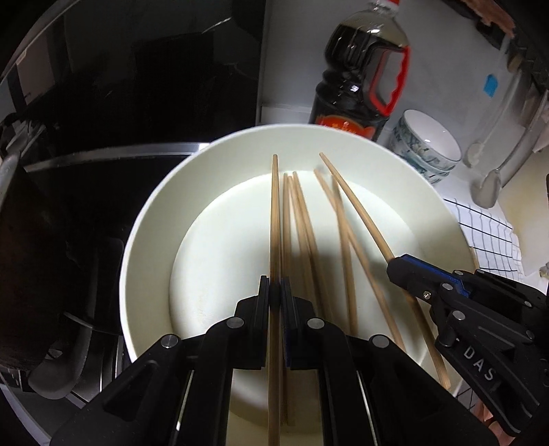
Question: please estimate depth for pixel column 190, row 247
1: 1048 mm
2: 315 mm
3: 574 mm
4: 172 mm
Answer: 4

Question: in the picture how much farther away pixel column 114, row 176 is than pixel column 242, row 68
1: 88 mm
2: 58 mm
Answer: 2

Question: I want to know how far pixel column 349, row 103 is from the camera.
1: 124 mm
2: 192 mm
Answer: 2

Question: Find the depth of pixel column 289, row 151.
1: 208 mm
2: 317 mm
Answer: 1

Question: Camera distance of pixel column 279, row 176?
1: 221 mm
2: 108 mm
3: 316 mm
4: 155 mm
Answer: 1

